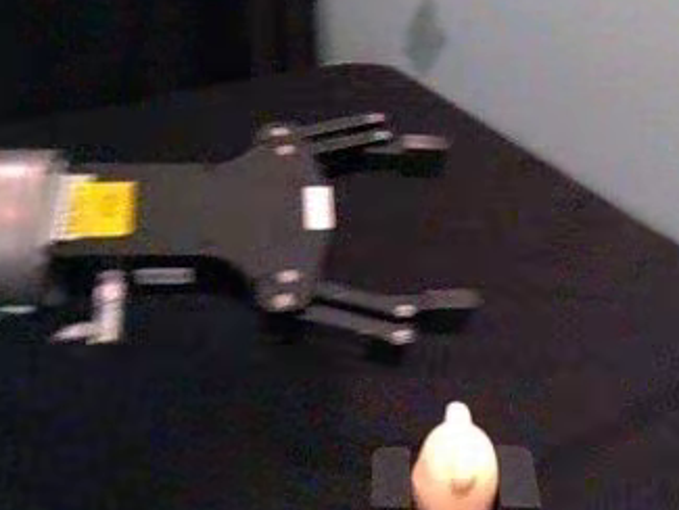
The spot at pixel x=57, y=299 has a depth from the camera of 30.4 cm.
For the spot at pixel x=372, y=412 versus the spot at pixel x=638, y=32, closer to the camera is the spot at pixel x=372, y=412.
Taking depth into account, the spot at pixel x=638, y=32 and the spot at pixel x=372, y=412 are 29.6 cm apart.
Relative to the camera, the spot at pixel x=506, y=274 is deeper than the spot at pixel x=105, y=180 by 18.9 cm.
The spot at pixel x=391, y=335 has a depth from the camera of 28.0 cm.
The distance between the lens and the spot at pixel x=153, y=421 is 40.9 cm.
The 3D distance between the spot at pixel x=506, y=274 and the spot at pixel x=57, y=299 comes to 27.8 cm.
